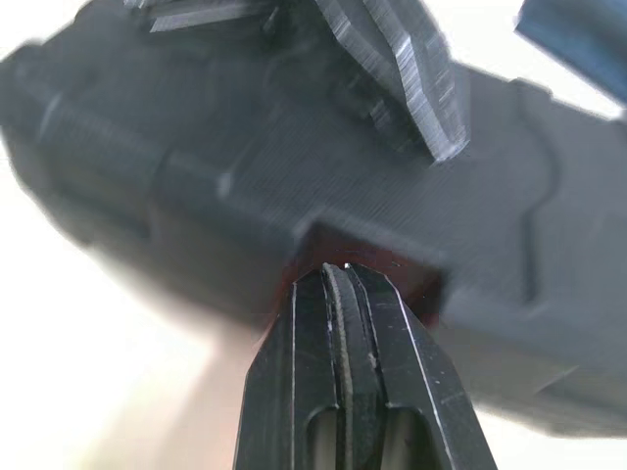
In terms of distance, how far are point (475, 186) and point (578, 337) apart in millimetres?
44

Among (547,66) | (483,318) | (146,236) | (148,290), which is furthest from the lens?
(547,66)

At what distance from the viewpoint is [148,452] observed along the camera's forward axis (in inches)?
4.13

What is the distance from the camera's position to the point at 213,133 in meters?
0.099

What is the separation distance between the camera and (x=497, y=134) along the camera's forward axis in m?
0.121

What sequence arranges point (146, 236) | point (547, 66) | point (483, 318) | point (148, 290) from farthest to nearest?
1. point (547, 66)
2. point (148, 290)
3. point (146, 236)
4. point (483, 318)

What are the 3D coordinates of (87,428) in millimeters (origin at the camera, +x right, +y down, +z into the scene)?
(-63, 53, 105)

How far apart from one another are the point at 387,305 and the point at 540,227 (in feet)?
0.179

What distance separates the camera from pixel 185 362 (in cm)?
12.0

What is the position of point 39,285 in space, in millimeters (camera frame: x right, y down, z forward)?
(-89, 16, 123)

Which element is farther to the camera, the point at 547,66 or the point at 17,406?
the point at 547,66

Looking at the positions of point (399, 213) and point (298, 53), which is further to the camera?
point (298, 53)

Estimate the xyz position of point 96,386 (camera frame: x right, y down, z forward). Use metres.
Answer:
(-0.064, 0.043, 0.111)

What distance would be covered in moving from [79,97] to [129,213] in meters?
0.032

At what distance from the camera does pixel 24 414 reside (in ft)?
0.339

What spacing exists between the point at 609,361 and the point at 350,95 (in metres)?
0.095

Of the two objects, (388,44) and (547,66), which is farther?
(547,66)

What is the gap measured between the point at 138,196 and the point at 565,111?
0.143 metres

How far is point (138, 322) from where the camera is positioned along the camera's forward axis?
0.124 meters

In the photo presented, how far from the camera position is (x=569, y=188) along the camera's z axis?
0.113 metres

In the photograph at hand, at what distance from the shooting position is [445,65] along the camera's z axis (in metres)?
0.092

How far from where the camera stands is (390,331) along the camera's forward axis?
0.221ft

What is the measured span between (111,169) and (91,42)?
46 millimetres
